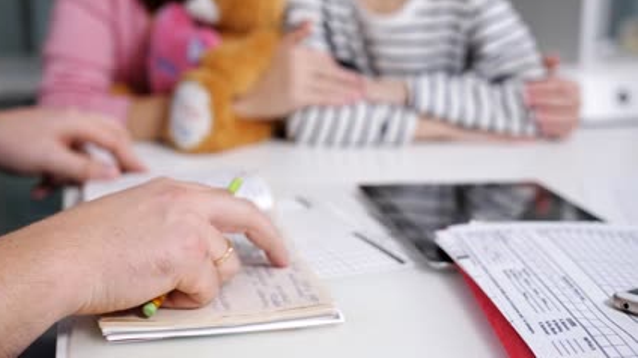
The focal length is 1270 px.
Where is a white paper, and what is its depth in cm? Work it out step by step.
Pixel: (339, 238)
Endpoints: (279, 212), (408, 266)
Span in pixels = sqrt((408 - 279)^2 + (266 - 212)^2) = 140 px
Actual span ≈ 11.0 cm
Distance = focal length * actual span / span in pixels = 1270 * 11.0 / 140 = 99.8 cm
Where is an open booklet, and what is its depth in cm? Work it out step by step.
Pixel: (238, 304)
Endpoints: (103, 331), (325, 289)
Span in pixels = sqrt((325 - 103)^2 + (331 - 289)^2) = 226 px
Actual span ≈ 15.2 cm
Distance = focal length * actual span / span in pixels = 1270 * 15.2 / 226 = 85.4 cm
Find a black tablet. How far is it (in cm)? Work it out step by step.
Pixel: (462, 206)
Endpoints: (372, 209), (595, 215)
Span in pixels = sqrt((595 - 372)^2 + (215 - 209)^2) = 223 px
Actual span ≈ 18.7 cm
Distance = focal length * actual span / span in pixels = 1270 * 18.7 / 223 = 106.5 cm
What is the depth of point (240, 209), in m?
0.886
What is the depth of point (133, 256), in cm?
83.7
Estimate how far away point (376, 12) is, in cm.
145.8
